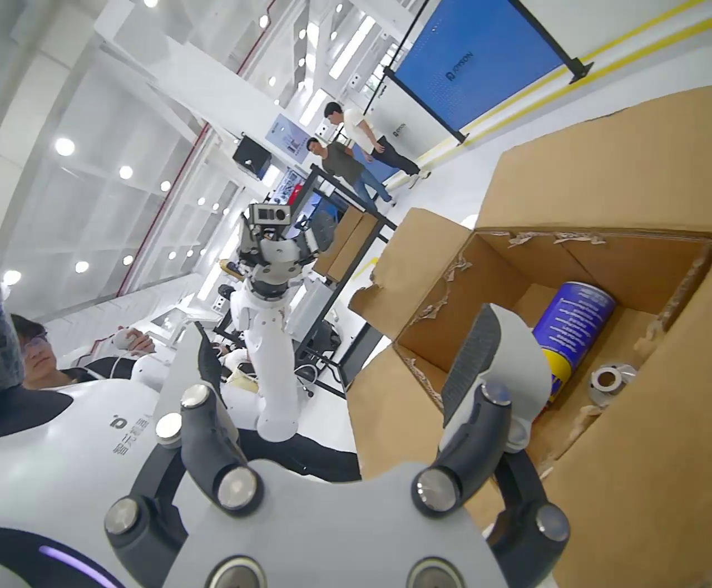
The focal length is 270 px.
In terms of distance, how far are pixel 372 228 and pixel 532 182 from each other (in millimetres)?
760

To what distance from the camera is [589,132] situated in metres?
0.274

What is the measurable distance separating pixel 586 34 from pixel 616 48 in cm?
20.4

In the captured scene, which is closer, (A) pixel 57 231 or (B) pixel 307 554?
(B) pixel 307 554

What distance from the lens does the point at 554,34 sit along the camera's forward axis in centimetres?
159.2

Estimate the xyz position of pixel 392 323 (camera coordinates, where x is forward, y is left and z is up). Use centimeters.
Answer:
(48.2, -7.1, -6.4)

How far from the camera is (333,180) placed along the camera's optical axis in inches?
39.26

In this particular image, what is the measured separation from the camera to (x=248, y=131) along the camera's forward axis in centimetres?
352.5

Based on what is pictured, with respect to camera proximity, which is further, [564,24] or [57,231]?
[57,231]

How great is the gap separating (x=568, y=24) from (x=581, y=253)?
2.284m

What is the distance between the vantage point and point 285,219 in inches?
18.17

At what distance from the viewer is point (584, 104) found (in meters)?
1.568

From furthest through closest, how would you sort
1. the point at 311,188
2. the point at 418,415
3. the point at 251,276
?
1. the point at 311,188
2. the point at 251,276
3. the point at 418,415

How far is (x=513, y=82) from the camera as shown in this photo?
2.096 m

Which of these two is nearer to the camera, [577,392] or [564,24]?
[577,392]

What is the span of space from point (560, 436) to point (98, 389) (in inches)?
25.06

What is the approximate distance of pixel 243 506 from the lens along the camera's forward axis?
2.03 inches

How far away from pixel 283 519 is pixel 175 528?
3.0cm

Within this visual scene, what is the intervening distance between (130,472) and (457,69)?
3159 millimetres

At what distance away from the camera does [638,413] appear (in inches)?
6.39

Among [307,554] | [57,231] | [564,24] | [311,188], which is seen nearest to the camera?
[307,554]

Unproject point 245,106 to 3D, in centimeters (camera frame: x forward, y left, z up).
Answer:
(343.8, 141.6, 238.0)

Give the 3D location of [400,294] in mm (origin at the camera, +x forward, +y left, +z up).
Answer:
(493, -87, -13)
